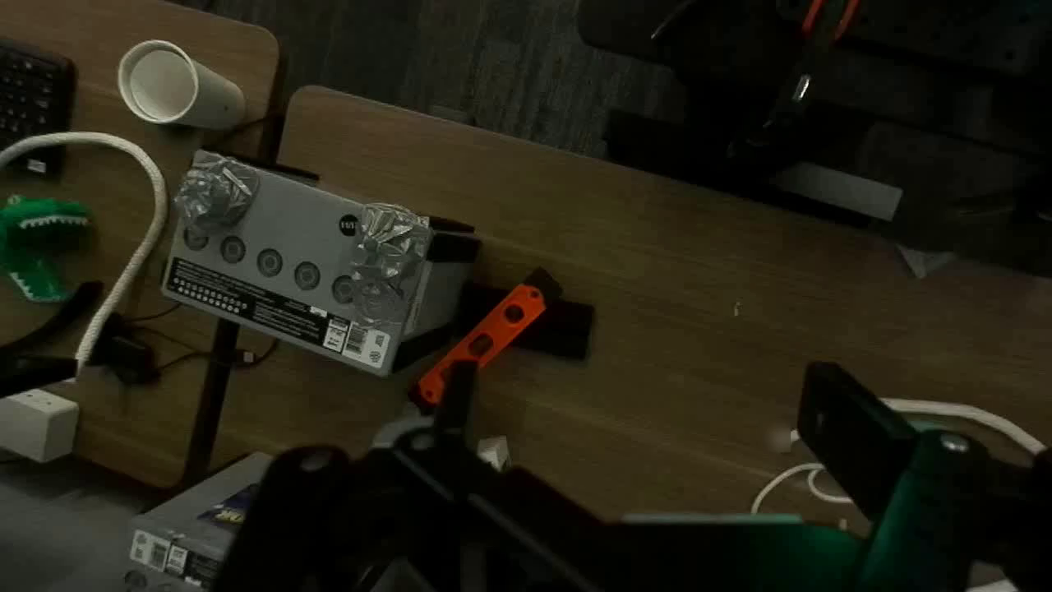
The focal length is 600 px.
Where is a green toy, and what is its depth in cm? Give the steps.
Position in the image: (33, 212)
Edge pixels: (39, 303), (47, 198)
Apparent span = √((47 - 39)² + (303 - 198)²) = 105 px
True span ≈ 13.3 cm
Distance = focal length · true span / apparent span = 600 · 13.3 / 105 = 76.0 cm
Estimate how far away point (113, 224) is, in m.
0.788
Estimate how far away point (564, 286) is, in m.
0.712
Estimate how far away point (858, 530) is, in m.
0.676
